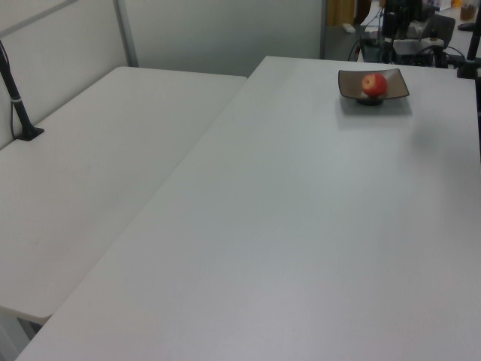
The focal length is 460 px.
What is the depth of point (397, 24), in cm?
120.5
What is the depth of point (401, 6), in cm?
116.3
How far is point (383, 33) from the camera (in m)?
1.190
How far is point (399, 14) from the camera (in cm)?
117.6
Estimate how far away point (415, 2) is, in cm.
116.2
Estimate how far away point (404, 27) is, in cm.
126.6
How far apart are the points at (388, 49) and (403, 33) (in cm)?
9.9
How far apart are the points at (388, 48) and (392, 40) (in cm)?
2.3
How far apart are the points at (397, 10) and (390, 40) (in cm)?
7.7
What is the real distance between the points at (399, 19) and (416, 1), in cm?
5.7
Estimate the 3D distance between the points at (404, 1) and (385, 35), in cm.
9.0
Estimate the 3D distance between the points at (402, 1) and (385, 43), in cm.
11.0
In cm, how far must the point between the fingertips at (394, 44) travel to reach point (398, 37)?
4.5
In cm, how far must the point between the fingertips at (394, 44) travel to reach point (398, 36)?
4.5
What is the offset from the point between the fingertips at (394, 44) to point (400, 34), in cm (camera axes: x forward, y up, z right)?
1.9, 3.5, 2.3
